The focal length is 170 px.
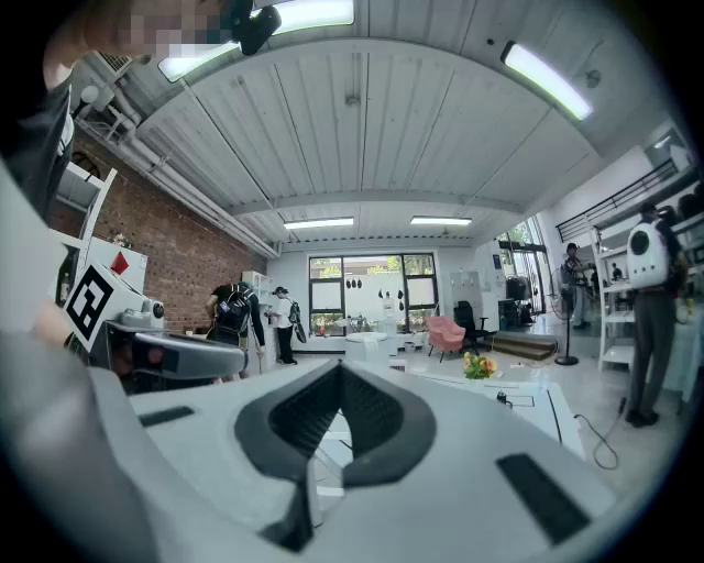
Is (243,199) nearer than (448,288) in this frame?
Yes

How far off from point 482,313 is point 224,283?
215.89 inches

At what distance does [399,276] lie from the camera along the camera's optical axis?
13.951 feet

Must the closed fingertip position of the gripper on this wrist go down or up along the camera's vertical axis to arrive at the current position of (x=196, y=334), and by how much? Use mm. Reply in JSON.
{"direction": "down", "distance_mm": 732}

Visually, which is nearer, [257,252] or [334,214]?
[334,214]

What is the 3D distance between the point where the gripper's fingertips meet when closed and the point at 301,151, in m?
2.190

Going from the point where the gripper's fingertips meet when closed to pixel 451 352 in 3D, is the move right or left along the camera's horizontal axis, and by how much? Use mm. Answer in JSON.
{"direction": "right", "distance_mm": 2304}

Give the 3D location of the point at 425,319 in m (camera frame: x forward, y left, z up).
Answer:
(4.042, -2.133, -1.015)

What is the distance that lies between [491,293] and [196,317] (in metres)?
5.970

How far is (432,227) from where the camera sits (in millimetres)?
3441

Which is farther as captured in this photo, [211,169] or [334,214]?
[334,214]

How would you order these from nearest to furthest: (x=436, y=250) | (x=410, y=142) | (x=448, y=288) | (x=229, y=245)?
(x=410, y=142)
(x=229, y=245)
(x=448, y=288)
(x=436, y=250)

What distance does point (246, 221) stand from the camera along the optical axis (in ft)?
9.684

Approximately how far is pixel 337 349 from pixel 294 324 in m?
1.381

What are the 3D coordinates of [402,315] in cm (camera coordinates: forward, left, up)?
(409.9, -150.2, -88.4)

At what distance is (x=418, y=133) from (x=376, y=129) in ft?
1.498

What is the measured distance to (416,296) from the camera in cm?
413.6

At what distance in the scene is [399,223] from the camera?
10.983 feet

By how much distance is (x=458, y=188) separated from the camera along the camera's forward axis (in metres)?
2.132

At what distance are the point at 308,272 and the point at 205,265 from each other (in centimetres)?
247.2

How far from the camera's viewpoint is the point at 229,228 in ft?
7.998

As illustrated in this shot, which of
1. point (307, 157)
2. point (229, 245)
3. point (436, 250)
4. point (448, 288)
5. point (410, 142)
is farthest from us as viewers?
point (436, 250)

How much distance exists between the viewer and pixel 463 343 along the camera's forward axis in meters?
2.891

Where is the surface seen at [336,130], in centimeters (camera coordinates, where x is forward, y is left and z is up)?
(135.4, 7.6, 153.4)

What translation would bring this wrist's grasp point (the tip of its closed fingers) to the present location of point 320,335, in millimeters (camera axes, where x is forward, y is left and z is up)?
(4114, 594, -1396)

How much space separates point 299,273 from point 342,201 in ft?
7.971

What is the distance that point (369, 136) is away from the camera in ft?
4.712
